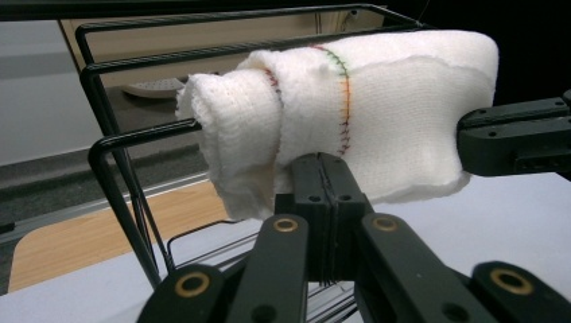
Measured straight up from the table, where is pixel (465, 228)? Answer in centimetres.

Relative to the table, the height of pixel (465, 228) is 0.0 cm.

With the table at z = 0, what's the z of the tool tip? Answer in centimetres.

The tool tip's height over the table is 23.6 cm.

